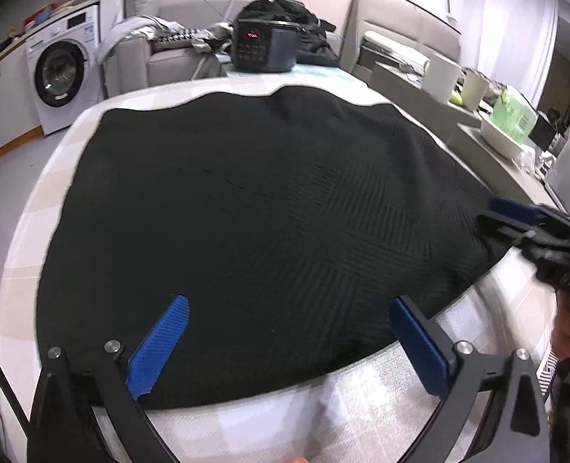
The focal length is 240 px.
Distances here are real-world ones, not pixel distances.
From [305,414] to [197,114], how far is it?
0.378 metres

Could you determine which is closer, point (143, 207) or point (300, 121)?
point (143, 207)

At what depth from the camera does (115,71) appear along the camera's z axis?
1004 mm

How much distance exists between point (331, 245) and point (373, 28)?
125.12 inches

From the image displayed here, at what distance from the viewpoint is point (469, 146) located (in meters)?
0.368

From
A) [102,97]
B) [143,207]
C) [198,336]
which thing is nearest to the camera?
[198,336]

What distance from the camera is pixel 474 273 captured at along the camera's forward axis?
0.675 ft

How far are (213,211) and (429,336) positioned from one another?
18.9 cm

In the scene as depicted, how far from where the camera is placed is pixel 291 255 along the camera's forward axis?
0.630 ft

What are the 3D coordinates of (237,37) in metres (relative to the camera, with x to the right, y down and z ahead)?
(-0.212, -0.840, 0.785)

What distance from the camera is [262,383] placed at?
129 millimetres

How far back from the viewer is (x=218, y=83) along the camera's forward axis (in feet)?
1.535

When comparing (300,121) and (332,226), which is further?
(300,121)

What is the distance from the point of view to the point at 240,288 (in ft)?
0.552

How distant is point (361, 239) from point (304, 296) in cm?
8.0

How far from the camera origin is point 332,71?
3.665 feet

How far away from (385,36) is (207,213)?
3.298m

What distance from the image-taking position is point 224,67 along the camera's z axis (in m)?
0.955

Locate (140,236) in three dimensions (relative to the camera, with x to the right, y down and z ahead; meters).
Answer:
(-0.123, 0.004, 0.181)

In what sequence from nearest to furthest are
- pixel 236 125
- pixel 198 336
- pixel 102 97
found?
pixel 198 336 < pixel 236 125 < pixel 102 97

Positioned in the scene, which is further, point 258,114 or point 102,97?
point 102,97

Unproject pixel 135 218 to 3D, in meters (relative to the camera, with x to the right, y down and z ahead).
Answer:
(-0.136, -0.011, 0.189)

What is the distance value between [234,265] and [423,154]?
0.336 metres
